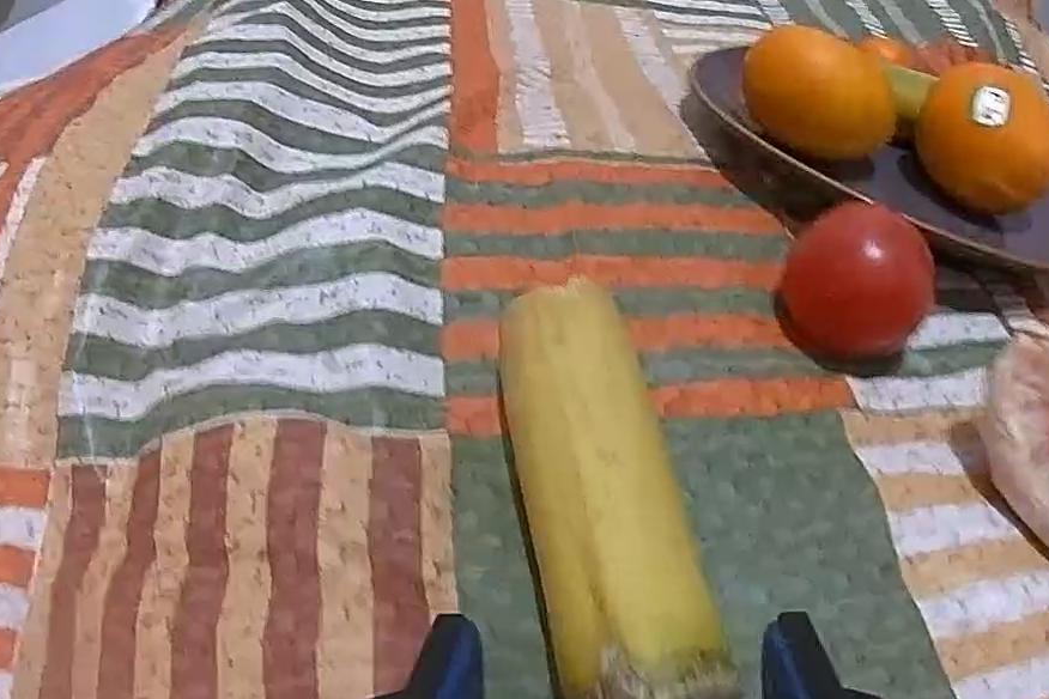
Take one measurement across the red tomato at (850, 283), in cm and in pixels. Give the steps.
True size ≈ 4.5 cm
Edge pixels: (793, 243), (917, 330)
Apparent size = sqrt((917 - 793)^2 + (330 - 243)^2) = 151 px
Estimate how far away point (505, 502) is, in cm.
17.3
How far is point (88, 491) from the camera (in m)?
0.160
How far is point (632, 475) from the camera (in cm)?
14.6
